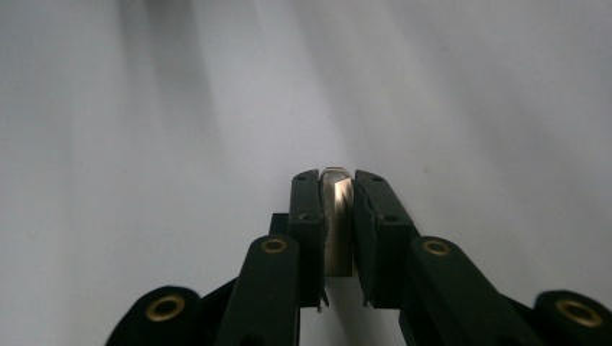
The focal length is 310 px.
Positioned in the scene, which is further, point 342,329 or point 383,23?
point 383,23

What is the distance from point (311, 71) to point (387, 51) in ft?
0.117

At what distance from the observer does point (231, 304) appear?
0.165ft

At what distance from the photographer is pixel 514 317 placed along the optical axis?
1.84 inches

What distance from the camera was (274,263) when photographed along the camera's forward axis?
0.200 feet

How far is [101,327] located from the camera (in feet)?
0.344

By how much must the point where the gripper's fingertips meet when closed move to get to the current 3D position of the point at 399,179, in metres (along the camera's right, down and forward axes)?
(0.026, -0.004, 0.004)

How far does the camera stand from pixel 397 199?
7.9 centimetres

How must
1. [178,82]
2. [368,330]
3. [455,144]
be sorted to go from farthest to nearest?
[178,82] > [455,144] > [368,330]

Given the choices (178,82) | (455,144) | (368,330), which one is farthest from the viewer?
(178,82)

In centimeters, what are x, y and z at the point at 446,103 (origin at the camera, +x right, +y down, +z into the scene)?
(5.8, -2.8, 12.8)

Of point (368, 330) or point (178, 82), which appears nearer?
point (368, 330)

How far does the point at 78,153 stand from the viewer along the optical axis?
13.1 centimetres

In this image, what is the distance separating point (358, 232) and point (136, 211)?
0.087 metres

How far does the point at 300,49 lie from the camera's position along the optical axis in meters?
0.143

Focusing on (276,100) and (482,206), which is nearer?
(482,206)

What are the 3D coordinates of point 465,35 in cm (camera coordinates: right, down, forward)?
(7.2, -6.2, 14.0)

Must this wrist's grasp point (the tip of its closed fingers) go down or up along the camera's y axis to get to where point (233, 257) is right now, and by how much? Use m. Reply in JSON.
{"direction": "down", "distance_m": 0.023}

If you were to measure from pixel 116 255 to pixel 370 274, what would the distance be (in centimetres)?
9.4

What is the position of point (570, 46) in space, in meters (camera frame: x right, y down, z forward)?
(0.114, -0.054, 0.134)

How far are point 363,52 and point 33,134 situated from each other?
14.9 cm

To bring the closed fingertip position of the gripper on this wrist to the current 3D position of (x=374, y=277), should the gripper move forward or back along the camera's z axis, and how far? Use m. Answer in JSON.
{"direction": "back", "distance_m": 0.042}

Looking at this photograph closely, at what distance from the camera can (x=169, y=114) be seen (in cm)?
13.5

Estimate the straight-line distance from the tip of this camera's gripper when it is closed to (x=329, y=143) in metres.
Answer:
0.022

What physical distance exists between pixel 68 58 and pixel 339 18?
133 mm

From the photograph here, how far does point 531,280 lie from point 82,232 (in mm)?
159

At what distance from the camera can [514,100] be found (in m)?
0.126
